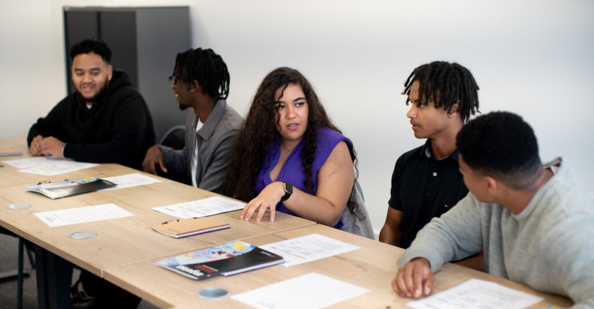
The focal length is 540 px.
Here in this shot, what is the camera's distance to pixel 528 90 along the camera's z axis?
3.03 m

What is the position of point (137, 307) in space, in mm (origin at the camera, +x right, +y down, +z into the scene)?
(-824, 791, 2818)

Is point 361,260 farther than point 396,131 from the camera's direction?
No

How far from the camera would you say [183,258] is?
4.94 ft

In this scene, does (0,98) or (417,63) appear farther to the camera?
(0,98)

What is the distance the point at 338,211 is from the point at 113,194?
0.97 meters

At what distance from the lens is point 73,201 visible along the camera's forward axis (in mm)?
2207

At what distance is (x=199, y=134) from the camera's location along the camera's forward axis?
9.31 feet

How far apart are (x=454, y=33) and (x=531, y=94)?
0.58m

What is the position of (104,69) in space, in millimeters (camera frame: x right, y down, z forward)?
(-1214, -533, 3441)

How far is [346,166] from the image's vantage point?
7.20 feet

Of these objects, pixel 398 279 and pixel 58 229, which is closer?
pixel 398 279

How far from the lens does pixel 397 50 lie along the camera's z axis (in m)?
3.56

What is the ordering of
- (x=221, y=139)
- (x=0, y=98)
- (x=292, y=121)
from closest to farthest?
(x=292, y=121) < (x=221, y=139) < (x=0, y=98)

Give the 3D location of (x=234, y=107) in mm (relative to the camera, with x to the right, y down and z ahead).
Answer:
(-551, -409, 4770)

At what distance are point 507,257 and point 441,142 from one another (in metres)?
0.64

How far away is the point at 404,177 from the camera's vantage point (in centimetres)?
209

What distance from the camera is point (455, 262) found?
5.98ft

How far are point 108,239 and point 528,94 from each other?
2.37m

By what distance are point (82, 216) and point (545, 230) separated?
5.02 feet

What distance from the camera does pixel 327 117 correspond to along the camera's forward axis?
94.7 inches

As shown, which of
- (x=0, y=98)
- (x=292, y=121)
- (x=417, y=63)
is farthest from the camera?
(x=0, y=98)

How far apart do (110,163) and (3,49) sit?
3.21m
